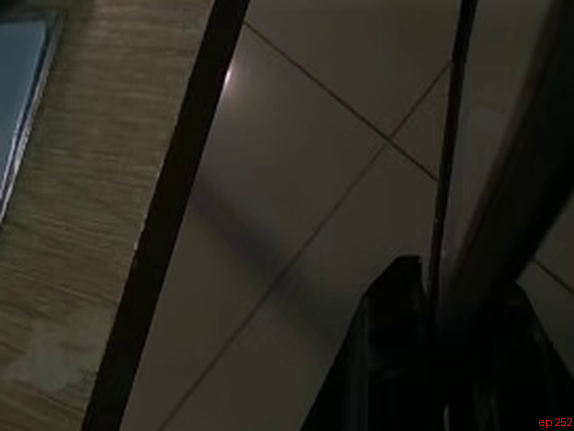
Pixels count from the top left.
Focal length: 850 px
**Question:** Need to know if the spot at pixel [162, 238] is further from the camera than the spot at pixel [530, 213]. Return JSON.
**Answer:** {"answer": true}

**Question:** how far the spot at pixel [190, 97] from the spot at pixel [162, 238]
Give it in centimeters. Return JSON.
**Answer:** {"answer_cm": 3.1}

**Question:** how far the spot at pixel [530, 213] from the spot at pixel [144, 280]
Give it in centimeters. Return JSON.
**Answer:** {"answer_cm": 12.2}

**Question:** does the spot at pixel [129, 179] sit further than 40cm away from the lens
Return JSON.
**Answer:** {"answer": false}

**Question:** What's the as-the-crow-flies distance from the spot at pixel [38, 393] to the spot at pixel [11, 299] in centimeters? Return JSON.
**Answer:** {"answer_cm": 2.4}

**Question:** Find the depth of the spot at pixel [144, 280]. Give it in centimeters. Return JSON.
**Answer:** {"answer_cm": 18.3}

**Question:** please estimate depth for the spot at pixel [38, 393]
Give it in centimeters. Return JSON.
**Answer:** {"answer_cm": 18.9}

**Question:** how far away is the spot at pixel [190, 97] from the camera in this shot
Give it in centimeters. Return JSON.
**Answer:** {"answer_cm": 17.9}

